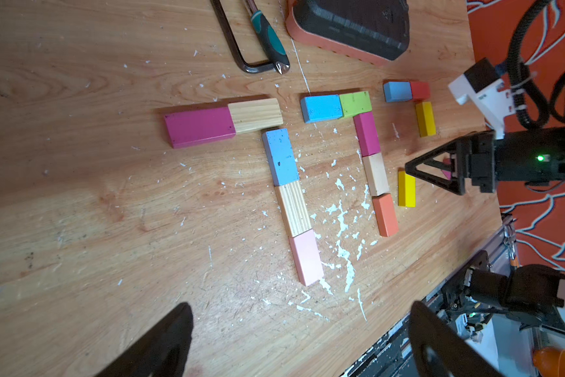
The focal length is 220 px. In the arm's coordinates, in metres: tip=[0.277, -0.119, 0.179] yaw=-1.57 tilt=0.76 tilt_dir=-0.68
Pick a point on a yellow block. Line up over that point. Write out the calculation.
Yellow block: at (424, 108)
Going straight down, the gripper lands at: (223, 253)
Gap right in the picture ≈ 0.353 m
Gap up in the picture ≈ 0.222 m
Picture right, in the arm's axes = (cos(yaw), sin(yaw)) = (cos(-1.57), sin(-1.57)) = (0.001, -1.000)
Picture up, in the arm's axes = (-sin(yaw), cos(yaw)) = (1.000, 0.001)
Move = gap right × picture right + gap up × picture up = 0.353 × (0.001, -1.000) + 0.222 × (1.000, 0.001) = (0.222, -0.353) m
New position = tip + move = (0.277, -0.119) + (0.222, -0.353) = (0.499, -0.472) m
Distance to move = √(0.222² + (-0.353)²) = 0.417 m
Lined up already (within 0.02 m)? 0.417 ≥ 0.02, so no
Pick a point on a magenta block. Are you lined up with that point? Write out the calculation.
Magenta block: at (200, 126)
Going straight down, the gripper lands at: (223, 253)
Gap right in the picture ≈ -0.029 m
Gap up in the picture ≈ 0.118 m
Picture right, in the arm's axes = (cos(yaw), sin(yaw)) = (cos(-1.57), sin(-1.57)) = (0.001, -1.000)
Picture up, in the arm's axes = (-sin(yaw), cos(yaw)) = (1.000, 0.001)
Move = gap right × picture right + gap up × picture up = -0.029 × (0.001, -1.000) + 0.118 × (1.000, 0.001) = (0.118, 0.029) m
New position = tip + move = (0.277, -0.119) + (0.118, 0.029) = (0.395, -0.090) m
Distance to move = √(0.118² + 0.029²) = 0.122 m
Lined up (within 0.02 m)? 0.122 ≥ 0.02, so no
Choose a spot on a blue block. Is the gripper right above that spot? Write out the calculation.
Blue block: at (276, 140)
Going straight down, the gripper lands at: (223, 253)
Gap right in the picture ≈ 0.052 m
Gap up in the picture ≈ 0.118 m
Picture right, in the arm's axes = (cos(yaw), sin(yaw)) = (cos(-1.57), sin(-1.57)) = (0.001, -1.000)
Picture up, in the arm's axes = (-sin(yaw), cos(yaw)) = (1.000, 0.001)
Move = gap right × picture right + gap up × picture up = 0.052 × (0.001, -1.000) + 0.118 × (1.000, 0.001) = (0.118, -0.052) m
New position = tip + move = (0.277, -0.119) + (0.118, -0.052) = (0.395, -0.171) m
Distance to move = √(0.118² + (-0.052)²) = 0.129 m
Lined up (within 0.02 m)? 0.129 ≥ 0.02, so no
